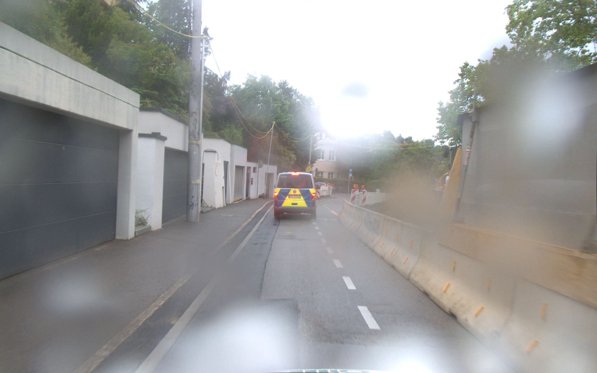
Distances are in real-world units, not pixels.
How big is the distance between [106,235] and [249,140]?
103ft

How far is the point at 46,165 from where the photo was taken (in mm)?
7761

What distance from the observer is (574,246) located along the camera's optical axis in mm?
3927

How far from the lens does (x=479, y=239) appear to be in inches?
231

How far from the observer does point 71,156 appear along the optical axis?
8556mm

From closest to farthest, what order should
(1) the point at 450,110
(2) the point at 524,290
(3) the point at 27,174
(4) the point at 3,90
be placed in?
(2) the point at 524,290, (4) the point at 3,90, (3) the point at 27,174, (1) the point at 450,110

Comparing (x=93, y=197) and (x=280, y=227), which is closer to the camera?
(x=93, y=197)

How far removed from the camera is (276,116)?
5043 centimetres

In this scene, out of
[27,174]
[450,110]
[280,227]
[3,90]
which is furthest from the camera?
[450,110]

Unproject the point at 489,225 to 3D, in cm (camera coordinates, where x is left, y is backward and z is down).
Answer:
(-225, -607, 48)

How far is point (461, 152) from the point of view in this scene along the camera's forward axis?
7.60 metres

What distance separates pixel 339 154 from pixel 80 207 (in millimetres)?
66694

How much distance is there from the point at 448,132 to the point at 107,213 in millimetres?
36170

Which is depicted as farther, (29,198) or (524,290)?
(29,198)

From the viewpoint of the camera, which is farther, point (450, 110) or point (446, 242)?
point (450, 110)

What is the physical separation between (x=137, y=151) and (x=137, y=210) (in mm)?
1788

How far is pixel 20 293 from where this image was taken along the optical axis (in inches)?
235

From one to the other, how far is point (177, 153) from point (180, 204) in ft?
6.06

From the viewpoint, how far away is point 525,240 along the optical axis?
4.72 meters

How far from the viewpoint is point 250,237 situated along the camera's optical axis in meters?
13.4

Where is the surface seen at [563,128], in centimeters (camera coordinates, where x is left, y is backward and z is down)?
(-255, -493, -51)

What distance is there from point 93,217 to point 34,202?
2.36 m

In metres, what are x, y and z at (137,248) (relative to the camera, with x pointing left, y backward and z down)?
(3.29, -9.97, 1.23)
